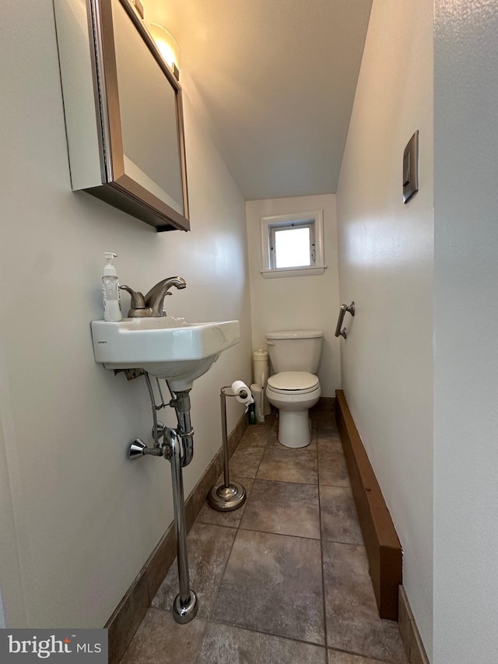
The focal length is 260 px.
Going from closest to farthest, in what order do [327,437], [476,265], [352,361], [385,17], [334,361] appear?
[476,265] < [385,17] < [352,361] < [327,437] < [334,361]

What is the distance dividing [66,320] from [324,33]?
4.48 ft

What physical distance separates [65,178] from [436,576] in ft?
3.75

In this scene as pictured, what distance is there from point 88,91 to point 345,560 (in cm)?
164

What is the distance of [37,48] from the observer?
57cm

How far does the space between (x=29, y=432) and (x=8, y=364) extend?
14cm

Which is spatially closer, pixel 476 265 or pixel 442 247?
pixel 476 265

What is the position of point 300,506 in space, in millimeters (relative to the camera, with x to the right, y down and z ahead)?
(248, 835, 1263)

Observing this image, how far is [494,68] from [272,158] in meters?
1.72

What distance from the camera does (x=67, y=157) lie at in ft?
2.07

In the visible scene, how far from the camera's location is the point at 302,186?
213 centimetres

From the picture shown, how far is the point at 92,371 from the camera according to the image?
687 millimetres

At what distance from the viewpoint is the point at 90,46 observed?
619 millimetres

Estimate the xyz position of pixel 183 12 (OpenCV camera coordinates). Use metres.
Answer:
(-0.23, -1.11, 0.91)

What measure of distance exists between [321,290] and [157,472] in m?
1.91

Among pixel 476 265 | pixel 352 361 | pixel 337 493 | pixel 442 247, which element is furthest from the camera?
pixel 352 361

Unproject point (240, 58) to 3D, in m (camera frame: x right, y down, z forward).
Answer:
(-0.04, -1.12, 1.08)

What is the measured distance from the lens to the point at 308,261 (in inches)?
95.3

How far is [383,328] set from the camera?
935 mm

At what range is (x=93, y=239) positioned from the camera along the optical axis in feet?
2.31

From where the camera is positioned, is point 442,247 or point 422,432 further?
point 422,432

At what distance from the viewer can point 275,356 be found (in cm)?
221

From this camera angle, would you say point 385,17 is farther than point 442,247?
Yes
